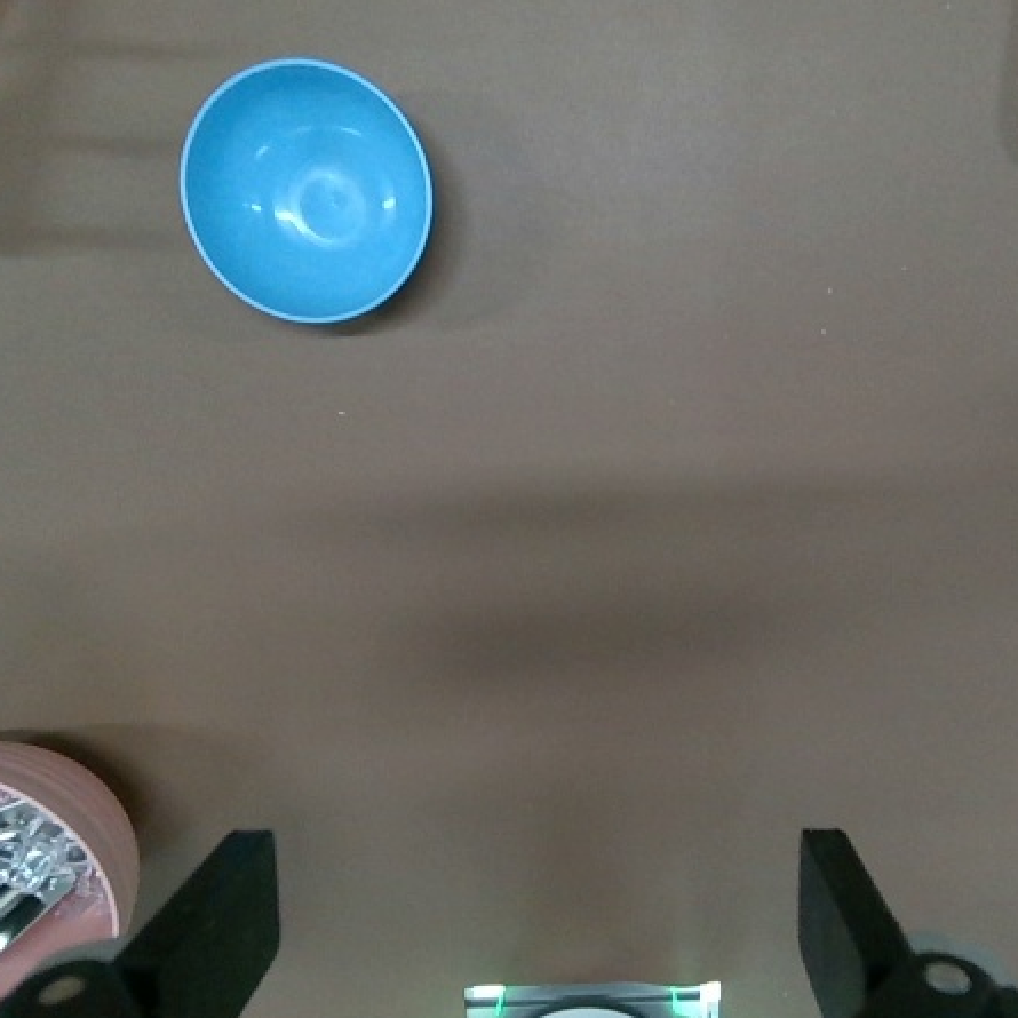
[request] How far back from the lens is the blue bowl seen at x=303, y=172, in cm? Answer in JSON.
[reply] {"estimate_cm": 50.3}
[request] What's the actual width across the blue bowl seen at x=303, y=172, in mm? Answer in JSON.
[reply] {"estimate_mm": 131}
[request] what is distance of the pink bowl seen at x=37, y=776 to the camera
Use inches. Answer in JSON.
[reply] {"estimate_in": 21.1}
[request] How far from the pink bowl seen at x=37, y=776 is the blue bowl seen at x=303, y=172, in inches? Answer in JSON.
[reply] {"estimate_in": 15.6}
